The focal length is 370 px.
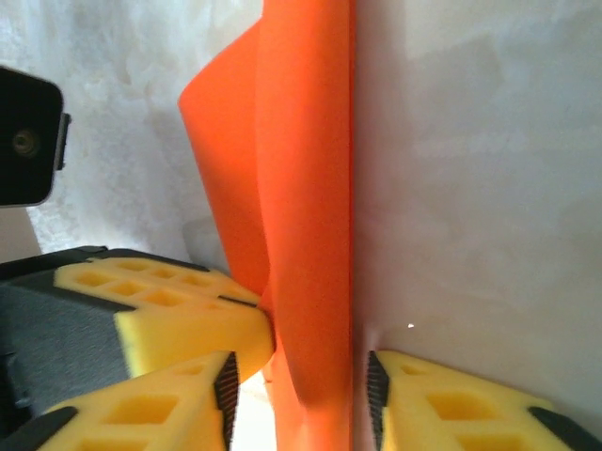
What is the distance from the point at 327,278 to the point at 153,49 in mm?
109

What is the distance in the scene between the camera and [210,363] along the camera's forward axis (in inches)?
3.22

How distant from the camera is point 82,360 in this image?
92mm

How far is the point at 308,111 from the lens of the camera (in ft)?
0.253

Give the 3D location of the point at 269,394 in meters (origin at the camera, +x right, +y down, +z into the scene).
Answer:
(-0.012, 0.061, 0.136)

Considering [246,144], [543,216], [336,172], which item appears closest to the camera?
[543,216]

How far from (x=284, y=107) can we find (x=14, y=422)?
11.6 cm

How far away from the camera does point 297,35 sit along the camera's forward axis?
7.5 centimetres

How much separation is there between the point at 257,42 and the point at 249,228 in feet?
0.173

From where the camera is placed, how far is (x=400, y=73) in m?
0.072

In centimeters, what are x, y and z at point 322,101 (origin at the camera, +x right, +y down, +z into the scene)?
(0.4, -2.7, 7.7)

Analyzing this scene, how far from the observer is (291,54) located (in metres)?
0.076

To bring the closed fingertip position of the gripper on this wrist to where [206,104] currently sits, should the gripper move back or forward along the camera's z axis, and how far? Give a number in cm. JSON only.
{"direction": "forward", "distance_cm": 2.2}

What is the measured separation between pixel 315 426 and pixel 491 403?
47 mm

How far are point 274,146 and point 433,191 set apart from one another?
3.5 cm

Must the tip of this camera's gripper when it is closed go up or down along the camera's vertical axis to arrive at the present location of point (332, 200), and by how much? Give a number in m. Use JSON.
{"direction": "up", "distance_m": 0.042}

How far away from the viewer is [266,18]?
0.079 metres

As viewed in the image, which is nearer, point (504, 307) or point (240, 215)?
point (504, 307)

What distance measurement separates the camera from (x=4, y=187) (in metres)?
0.114

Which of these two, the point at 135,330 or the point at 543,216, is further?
the point at 135,330

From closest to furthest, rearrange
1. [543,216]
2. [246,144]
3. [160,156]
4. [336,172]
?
[543,216] < [336,172] < [246,144] < [160,156]

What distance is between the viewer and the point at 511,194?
6.3cm

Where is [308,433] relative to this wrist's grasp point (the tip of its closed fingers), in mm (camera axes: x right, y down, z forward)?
(1, 18, 2)

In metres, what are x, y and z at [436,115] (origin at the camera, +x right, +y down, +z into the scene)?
(0.025, -0.021, 0.069)

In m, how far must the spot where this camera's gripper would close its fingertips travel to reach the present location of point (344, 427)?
0.021

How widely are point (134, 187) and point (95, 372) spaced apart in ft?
0.360

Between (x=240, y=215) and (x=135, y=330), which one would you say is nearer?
(x=135, y=330)
